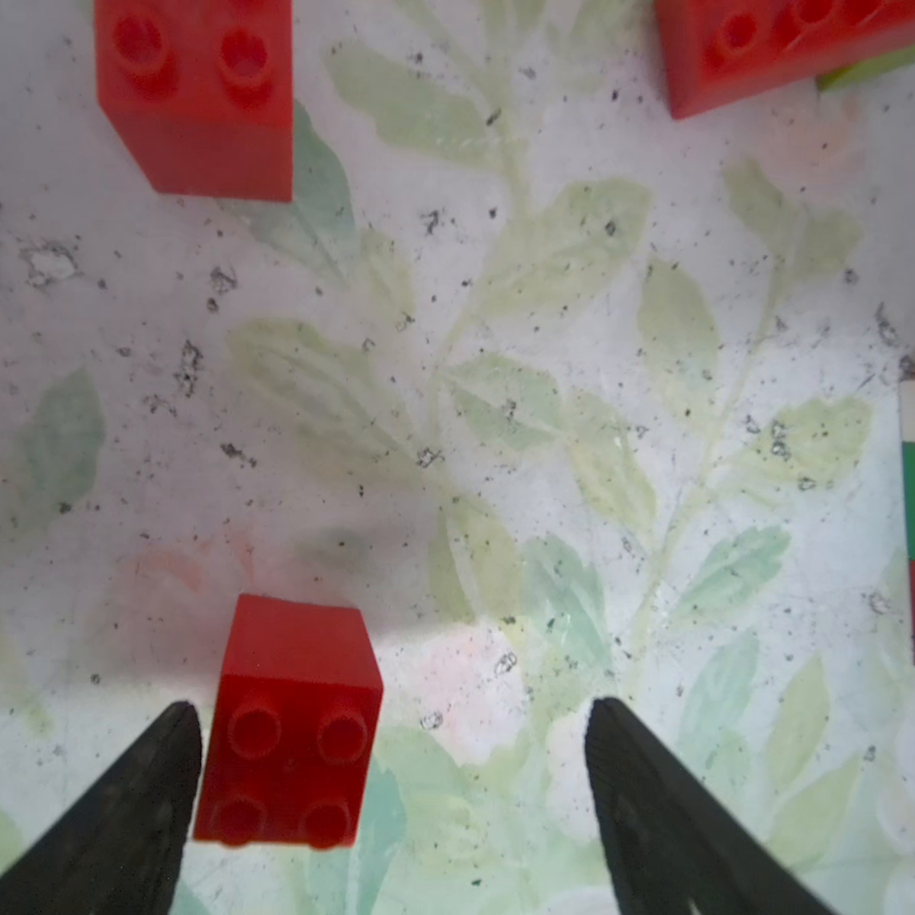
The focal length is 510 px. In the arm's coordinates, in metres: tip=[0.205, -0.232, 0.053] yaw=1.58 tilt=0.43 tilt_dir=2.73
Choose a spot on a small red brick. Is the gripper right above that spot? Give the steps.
Small red brick: at (291, 728)
Spot straight below the gripper: (370, 628)
Error right in the image ≈ -0.020 m
Error up in the image ≈ 0.001 m
Image right, in the arm's axes = (cos(yaw), sin(yaw)) = (cos(1.58), sin(1.58)) = (-0.009, 1.000)
Image up, in the arm's axes = (-sin(yaw), cos(yaw)) = (-1.000, -0.009)
Move = error right × image right + error up × image up = -0.020 × (-0.009, 1.000) + 0.001 × (-1.000, -0.009) = (-0.001, -0.020) m
Target = tip + move = (0.205, -0.232) + (-0.001, -0.020) = (0.204, -0.252) m
Distance to move = √((-0.001)² + (-0.020)²) = 0.02002 m
Lined up (within 0.02 m)? 0.02002 ≥ 0.02, so no
